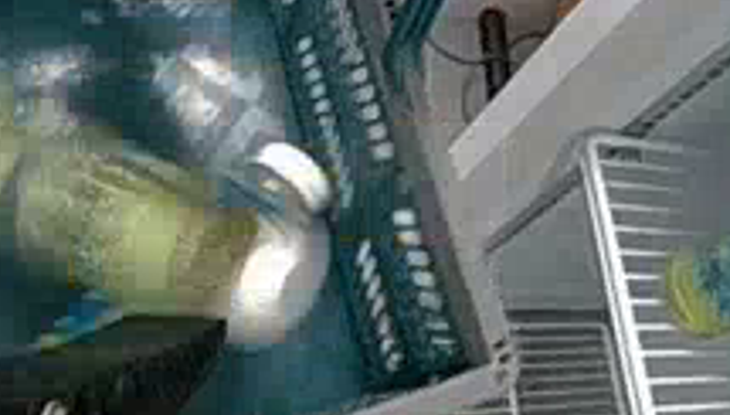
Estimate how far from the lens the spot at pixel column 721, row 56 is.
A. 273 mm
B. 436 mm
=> B.
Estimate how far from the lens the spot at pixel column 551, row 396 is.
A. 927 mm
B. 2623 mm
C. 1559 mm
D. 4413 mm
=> A.
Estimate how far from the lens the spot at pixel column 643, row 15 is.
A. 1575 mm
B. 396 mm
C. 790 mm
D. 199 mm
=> B.
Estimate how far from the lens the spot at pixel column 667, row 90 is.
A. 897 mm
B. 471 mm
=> B.
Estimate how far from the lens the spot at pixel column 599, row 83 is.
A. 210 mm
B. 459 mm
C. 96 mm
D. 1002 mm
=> B.
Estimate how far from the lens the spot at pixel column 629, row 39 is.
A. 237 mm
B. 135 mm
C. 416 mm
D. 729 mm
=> C.
